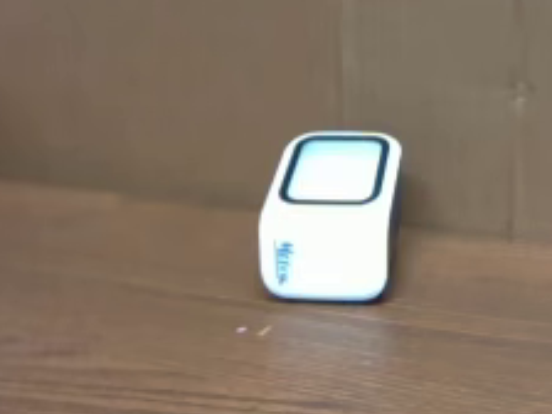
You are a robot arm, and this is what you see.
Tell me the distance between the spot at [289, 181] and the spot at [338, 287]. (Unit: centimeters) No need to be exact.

9 cm.

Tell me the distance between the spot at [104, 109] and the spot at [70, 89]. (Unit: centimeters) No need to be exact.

4 cm.

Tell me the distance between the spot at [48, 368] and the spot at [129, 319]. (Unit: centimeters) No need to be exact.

7 cm.

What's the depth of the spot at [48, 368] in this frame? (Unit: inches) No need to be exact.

20 in.

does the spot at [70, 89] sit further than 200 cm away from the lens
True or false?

False.

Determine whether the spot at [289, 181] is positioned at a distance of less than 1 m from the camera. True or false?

True.

